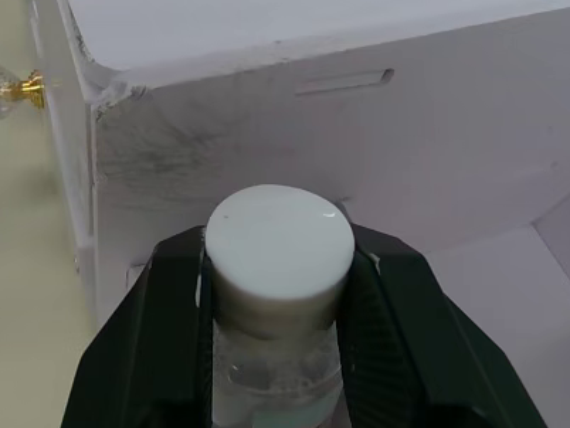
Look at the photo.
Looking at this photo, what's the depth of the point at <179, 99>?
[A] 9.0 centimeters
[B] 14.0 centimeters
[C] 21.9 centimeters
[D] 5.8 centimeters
A
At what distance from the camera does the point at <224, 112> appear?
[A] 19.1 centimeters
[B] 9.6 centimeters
B
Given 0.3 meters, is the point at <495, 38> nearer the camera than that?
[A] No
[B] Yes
B
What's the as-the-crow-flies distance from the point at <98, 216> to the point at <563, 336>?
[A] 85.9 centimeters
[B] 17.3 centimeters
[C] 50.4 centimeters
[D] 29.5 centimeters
B
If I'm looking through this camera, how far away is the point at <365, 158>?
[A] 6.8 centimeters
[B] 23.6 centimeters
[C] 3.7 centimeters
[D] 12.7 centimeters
D
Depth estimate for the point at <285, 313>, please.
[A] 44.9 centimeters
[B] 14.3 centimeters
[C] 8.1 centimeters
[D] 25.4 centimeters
C
